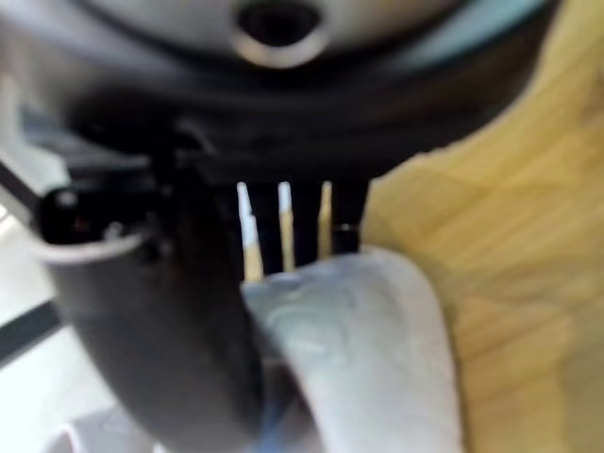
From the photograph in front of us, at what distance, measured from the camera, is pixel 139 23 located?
0.036 m

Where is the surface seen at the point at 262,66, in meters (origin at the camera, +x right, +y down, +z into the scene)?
(-0.005, -0.024, 0.041)

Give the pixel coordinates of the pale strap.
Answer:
(373, 330)

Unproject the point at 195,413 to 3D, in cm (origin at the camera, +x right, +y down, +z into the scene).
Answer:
(-2.5, 4.3, 6.9)

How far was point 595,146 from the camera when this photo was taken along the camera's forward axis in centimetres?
11.5

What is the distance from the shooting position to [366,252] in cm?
12.9

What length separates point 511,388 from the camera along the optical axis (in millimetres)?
90

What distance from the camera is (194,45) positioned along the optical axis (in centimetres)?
3.8

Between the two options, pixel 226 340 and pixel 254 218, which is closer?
pixel 226 340

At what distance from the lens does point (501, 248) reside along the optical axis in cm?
12.3

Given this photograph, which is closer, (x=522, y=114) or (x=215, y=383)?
(x=215, y=383)

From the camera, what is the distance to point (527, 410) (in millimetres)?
84

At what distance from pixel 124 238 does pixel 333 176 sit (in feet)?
0.146

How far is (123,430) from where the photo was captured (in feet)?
0.562

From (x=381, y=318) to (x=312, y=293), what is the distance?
0.081 ft

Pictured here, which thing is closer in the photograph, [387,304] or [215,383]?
[215,383]

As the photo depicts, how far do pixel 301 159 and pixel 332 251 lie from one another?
92 millimetres
